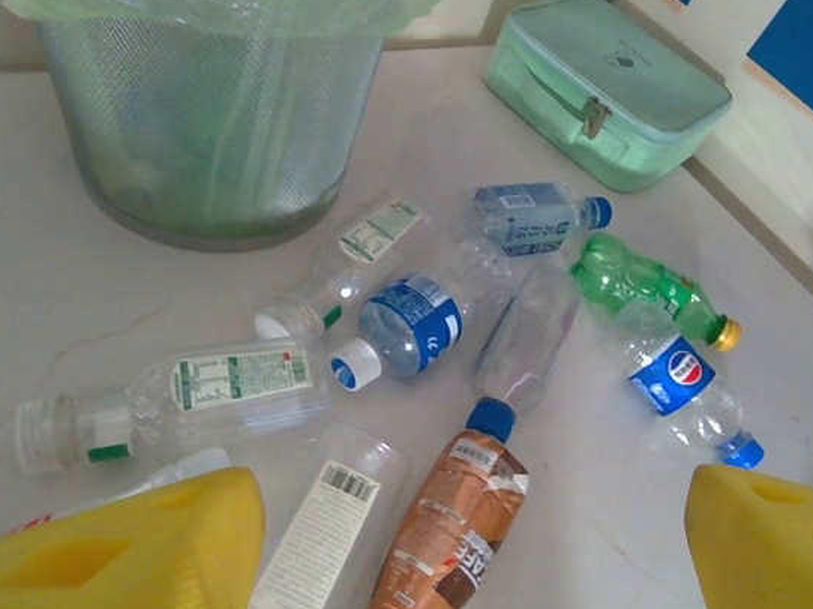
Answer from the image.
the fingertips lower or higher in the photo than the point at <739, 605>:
higher
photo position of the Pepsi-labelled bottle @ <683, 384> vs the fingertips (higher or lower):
higher
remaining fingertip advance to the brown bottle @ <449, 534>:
159 millimetres
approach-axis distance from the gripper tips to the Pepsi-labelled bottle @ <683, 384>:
308 millimetres
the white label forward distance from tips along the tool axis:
144 millimetres
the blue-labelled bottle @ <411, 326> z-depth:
396 millimetres
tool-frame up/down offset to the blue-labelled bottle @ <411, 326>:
down 128 millimetres
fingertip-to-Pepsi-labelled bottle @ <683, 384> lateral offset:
right 166 millimetres
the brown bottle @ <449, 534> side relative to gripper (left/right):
left
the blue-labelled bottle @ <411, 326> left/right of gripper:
left
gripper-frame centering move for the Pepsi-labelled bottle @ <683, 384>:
right 166 millimetres, then down 200 millimetres
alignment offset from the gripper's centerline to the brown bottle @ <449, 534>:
left 11 millimetres, then down 193 millimetres
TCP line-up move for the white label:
left 75 millimetres, then down 176 millimetres
